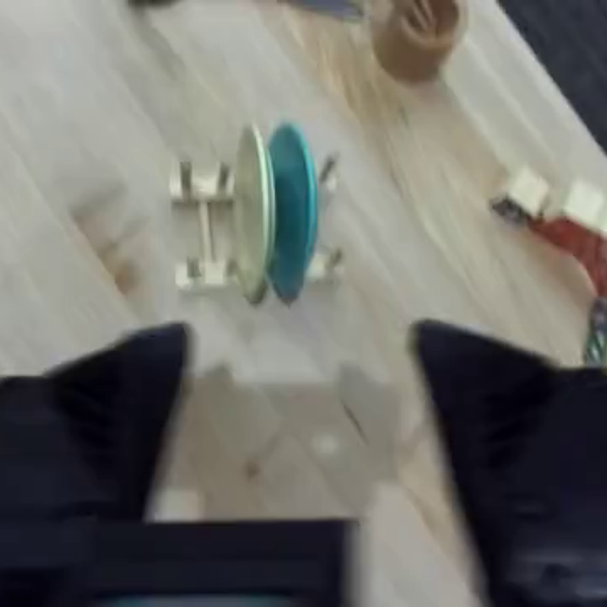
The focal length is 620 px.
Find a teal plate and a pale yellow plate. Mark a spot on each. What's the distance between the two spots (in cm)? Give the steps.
Teal plate: pixel (290, 206), depth ≈ 38.6 cm
Pale yellow plate: pixel (253, 213), depth ≈ 37.5 cm
Gap in the image plane ≈ 2.3 cm
Depth gap = 38.6 - 37.5 = 1.1 cm
Distance = √(gap in the image plane² + depth gap²) = √(2.3² + 1.1²) = 2.5 cm
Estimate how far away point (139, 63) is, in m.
0.483
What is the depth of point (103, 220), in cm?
46.0
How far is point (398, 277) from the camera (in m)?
0.490
